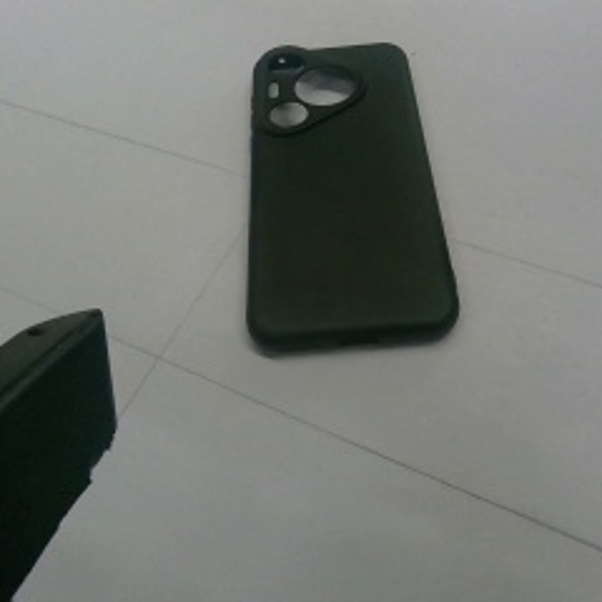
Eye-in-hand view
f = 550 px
Operator: Give your best guess for how wide the black phone case at pixel (349, 257) is.
Robot: ~7.6 cm
Operator: How far is the black phone case at pixel (349, 257) from me, looking through this camera?
Robot: ~21.2 cm
